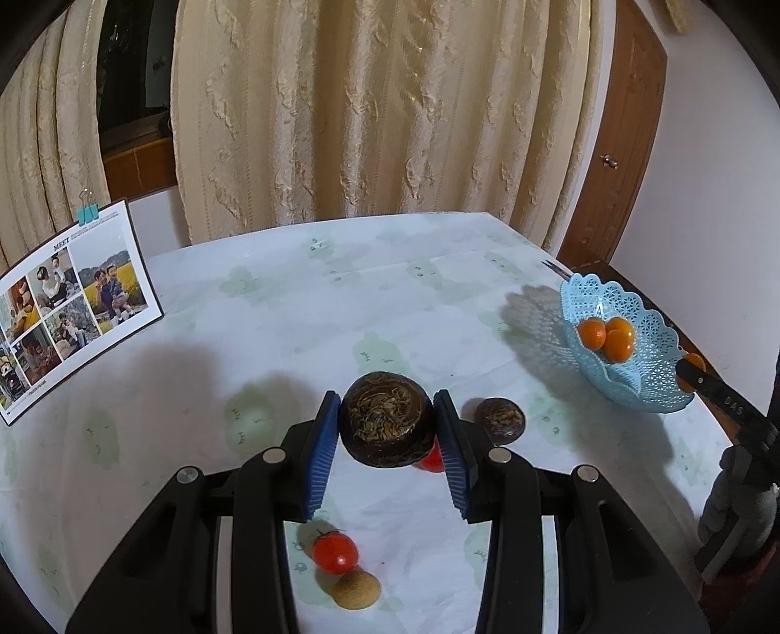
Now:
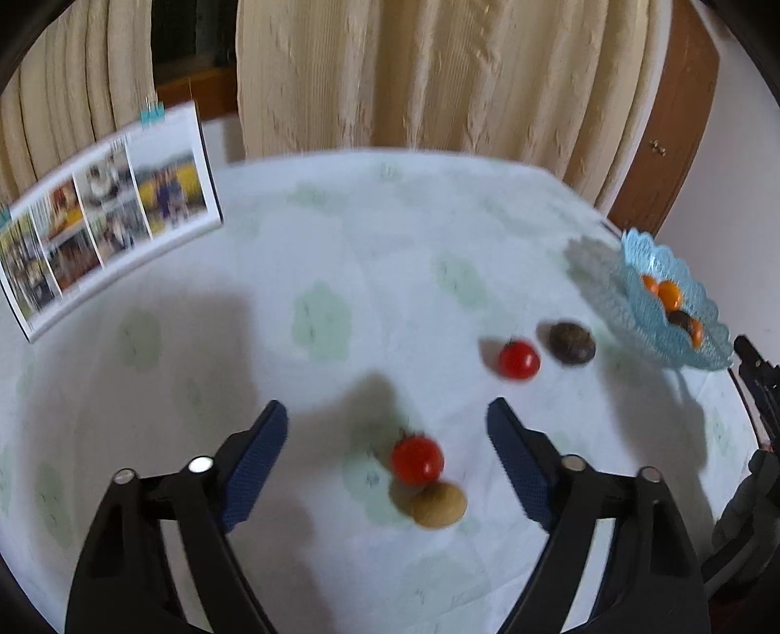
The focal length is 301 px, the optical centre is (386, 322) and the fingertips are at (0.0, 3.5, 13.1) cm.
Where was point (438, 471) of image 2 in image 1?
[353, 563]
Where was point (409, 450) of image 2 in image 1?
[326, 545]
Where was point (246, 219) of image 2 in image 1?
[184, 312]
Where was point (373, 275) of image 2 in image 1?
[298, 371]
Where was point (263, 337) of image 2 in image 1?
[201, 440]
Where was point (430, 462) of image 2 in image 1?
[345, 556]
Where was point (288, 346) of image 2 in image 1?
[223, 449]
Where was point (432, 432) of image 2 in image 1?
[346, 530]
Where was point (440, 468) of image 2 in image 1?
[355, 560]
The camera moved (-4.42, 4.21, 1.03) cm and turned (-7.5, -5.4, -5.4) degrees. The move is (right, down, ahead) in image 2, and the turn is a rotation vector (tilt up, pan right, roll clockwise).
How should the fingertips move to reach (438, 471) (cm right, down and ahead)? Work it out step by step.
Same point in image 1: (353, 563)
Lens distortion: too large to triangulate
Estimated depth ~ 13.8 cm
Right of the camera ~ 2.6 cm
Down from the camera ~ 7.6 cm
From the fingertips = (right, down, depth) - fingertips = (2.6, 7.6, 13.8) - (0.0, 3.5, 13.1) = (2.6, 4.1, 0.7) cm
Between the fingers? no
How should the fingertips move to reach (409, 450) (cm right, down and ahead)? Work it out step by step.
Same point in image 1: (326, 545)
Lens distortion: too large to triangulate
Estimated depth ~ 13.9 cm
Right of the camera ~ 1.1 cm
Down from the camera ~ 6.3 cm
From the fingertips = (right, down, depth) - fingertips = (1.1, 6.3, 13.9) - (0.0, 3.5, 13.1) = (1.1, 2.8, 0.8) cm
Between the fingers? no
